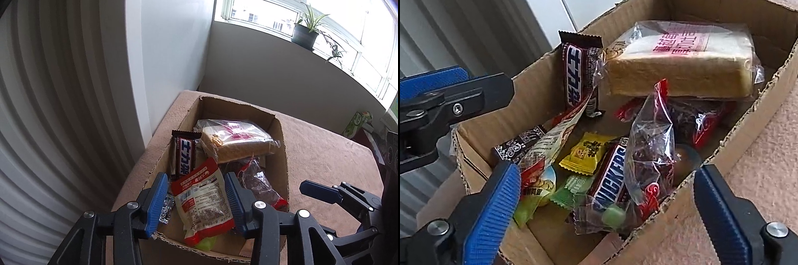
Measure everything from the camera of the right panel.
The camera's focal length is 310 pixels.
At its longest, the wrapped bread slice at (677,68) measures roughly 11.3 cm.
